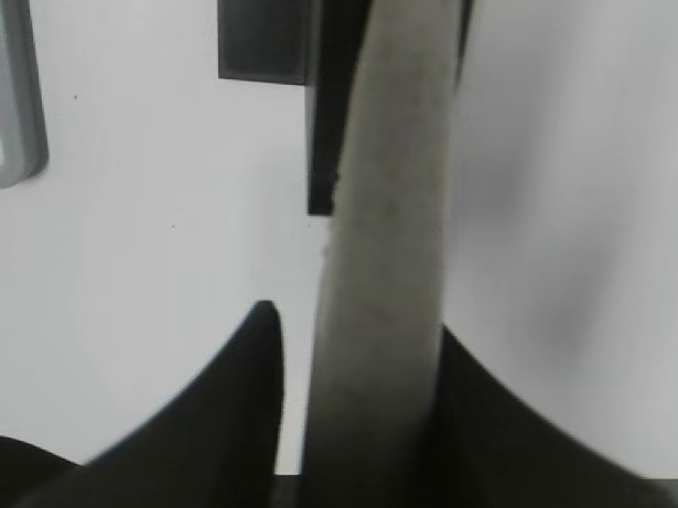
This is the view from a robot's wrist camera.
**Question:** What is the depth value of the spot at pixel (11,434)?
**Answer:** 0.26 m

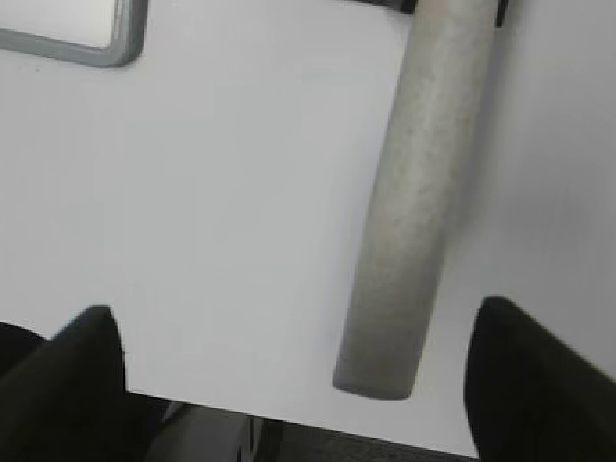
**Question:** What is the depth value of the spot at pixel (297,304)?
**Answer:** 0.31 m

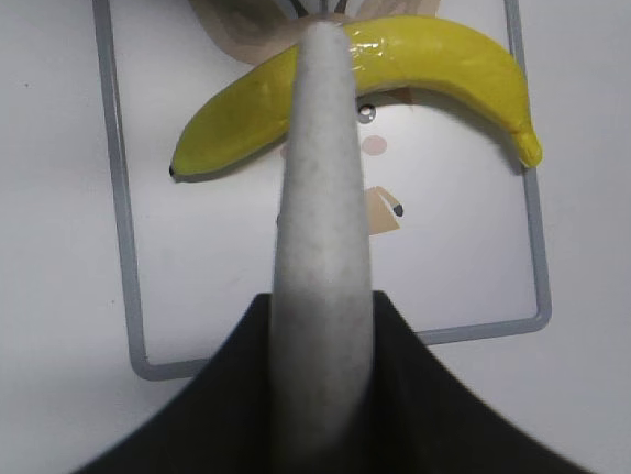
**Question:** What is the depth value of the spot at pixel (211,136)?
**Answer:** 0.25 m

